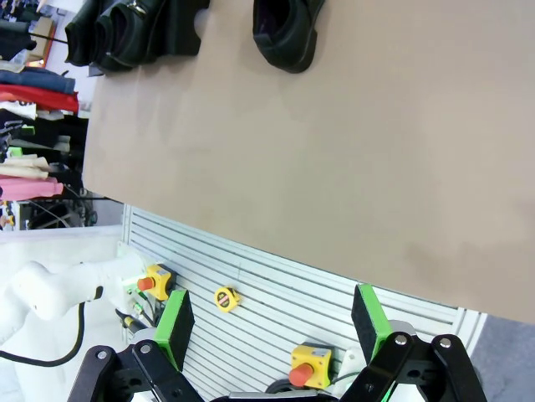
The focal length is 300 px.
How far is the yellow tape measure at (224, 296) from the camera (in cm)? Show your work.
Actual span ≈ 6.2 cm
Edge pixels: (217, 289), (235, 307)
Span in the image = sqrt((235 - 217)^2 + (307 - 289)^2) = 25 px
Distance = focal length * actual span / span in the image = 300 * 6.2 / 25 = 74.4 cm
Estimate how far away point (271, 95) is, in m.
0.476
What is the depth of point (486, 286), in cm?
30.8
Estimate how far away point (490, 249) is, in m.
0.306
